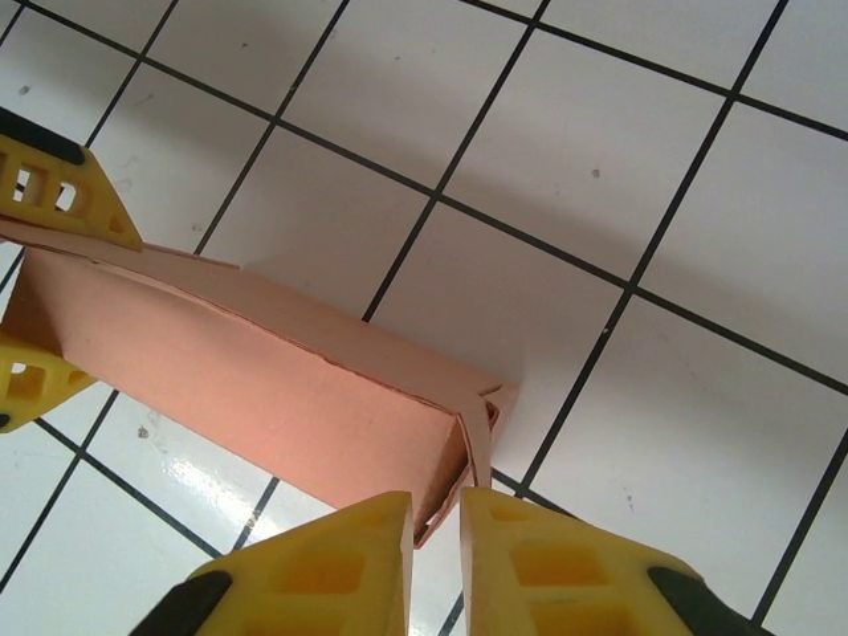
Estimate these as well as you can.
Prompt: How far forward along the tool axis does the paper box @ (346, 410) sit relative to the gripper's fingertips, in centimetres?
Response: approximately 3.6 cm

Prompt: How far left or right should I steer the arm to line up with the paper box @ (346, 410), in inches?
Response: 0.8 in left

